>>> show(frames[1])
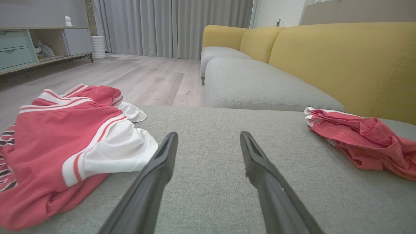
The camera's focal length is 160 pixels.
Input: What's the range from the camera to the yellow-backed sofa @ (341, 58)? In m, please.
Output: 0.733
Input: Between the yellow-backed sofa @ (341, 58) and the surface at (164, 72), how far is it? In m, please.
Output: 1.942
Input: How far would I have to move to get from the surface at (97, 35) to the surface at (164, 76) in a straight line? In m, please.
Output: 1.647
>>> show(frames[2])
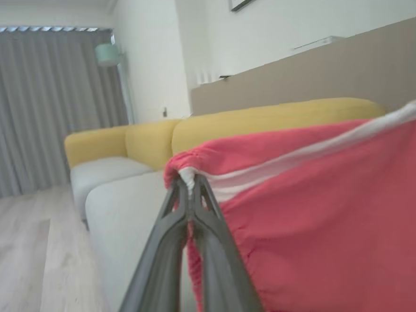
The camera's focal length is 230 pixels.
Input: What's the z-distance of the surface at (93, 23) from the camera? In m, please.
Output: 3.052
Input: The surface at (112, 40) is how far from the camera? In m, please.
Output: 3.239
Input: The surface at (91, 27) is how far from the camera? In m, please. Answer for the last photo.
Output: 3.051
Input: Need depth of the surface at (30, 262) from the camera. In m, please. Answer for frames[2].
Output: 1.177
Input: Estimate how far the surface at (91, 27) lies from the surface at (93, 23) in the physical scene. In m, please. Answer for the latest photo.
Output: 0.052
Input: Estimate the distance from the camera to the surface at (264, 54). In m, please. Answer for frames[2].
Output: 1.507
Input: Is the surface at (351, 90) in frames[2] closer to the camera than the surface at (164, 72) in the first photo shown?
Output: Yes.
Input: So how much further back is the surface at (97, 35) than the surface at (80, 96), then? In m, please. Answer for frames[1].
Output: 2.308
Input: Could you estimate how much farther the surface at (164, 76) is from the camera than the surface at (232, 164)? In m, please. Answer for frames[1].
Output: 1.801
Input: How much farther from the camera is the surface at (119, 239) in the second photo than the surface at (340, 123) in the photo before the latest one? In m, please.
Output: 0.423
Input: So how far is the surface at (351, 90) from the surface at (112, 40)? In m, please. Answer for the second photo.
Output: 3.331
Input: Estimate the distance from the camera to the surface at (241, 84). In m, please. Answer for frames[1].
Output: 0.686
